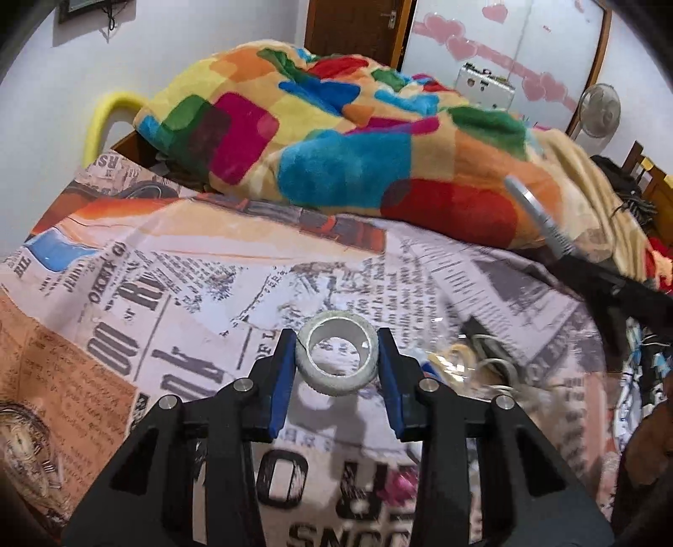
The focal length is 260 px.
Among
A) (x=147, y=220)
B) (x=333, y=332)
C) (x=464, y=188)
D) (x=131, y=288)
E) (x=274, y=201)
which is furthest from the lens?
(x=274, y=201)

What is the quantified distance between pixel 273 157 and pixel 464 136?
10.03 inches

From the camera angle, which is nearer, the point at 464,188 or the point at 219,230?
the point at 219,230

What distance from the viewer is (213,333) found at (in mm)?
155

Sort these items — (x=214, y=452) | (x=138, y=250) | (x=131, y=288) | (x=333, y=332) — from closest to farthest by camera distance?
(x=214, y=452)
(x=333, y=332)
(x=131, y=288)
(x=138, y=250)

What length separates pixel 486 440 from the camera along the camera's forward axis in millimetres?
56

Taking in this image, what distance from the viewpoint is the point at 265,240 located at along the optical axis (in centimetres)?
20.9

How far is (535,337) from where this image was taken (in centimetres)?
17.7

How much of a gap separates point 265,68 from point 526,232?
534mm

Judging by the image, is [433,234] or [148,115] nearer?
[433,234]

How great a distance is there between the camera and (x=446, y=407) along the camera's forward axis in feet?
0.208

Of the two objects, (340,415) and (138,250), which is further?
(138,250)

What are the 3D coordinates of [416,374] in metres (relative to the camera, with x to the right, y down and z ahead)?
(0.028, 0.036, 0.083)

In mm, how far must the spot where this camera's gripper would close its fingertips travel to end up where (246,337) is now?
64

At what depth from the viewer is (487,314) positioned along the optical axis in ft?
0.610

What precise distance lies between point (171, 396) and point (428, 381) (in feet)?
0.279

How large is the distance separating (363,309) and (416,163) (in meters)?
0.187

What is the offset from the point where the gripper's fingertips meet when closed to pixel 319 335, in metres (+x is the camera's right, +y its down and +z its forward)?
(-0.008, -0.005, -0.012)

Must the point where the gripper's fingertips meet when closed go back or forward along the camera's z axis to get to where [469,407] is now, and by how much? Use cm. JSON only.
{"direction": "back", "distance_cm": 6.6}

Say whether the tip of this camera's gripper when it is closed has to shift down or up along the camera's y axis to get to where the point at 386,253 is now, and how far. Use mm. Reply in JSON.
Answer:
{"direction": "up", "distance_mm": 49}

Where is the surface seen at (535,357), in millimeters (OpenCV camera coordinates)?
(171, 74, 164)

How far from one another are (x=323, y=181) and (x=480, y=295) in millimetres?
214

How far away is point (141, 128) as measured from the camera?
344 mm

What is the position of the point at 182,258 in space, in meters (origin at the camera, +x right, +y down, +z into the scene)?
(-0.129, -0.011, 0.189)

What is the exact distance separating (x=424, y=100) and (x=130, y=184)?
1.883 feet

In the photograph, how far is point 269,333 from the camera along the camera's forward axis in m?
0.160

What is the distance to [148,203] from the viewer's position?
233 millimetres
